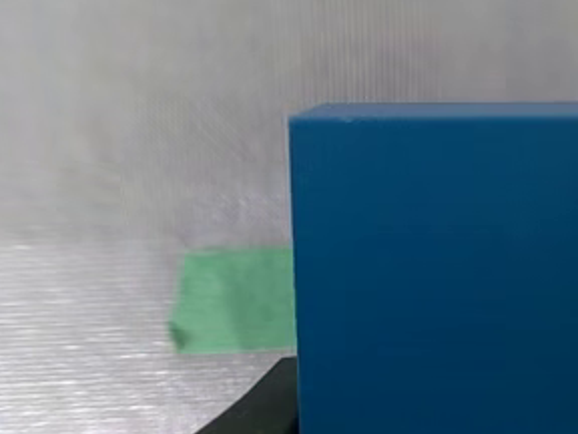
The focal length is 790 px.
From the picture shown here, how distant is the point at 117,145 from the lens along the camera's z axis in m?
0.14

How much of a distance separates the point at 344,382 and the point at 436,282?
0.01 m

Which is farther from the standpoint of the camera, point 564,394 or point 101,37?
point 101,37

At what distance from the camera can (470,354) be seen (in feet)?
0.25

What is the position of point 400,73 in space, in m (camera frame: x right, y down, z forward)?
(0.019, -0.024, 0.135)

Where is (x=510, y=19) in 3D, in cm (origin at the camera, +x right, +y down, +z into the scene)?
(3.8, -3.4, 13.2)

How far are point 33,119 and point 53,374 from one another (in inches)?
1.80

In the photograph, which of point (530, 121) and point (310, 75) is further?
point (310, 75)

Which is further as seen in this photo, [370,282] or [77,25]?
[77,25]

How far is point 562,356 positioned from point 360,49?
7.5 centimetres

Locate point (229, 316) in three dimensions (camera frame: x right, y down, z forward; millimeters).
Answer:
(-10, 18, 144)

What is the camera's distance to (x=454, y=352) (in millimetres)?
77

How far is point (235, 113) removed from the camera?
139 millimetres

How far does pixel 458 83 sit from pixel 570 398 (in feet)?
0.23

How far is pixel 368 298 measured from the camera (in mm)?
78

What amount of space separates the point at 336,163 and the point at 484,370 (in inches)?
1.00

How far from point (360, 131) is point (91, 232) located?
0.266ft

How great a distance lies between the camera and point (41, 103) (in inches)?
5.62

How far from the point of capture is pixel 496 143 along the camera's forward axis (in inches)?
2.92

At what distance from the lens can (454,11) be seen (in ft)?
0.44

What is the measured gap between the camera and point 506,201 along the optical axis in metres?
0.07
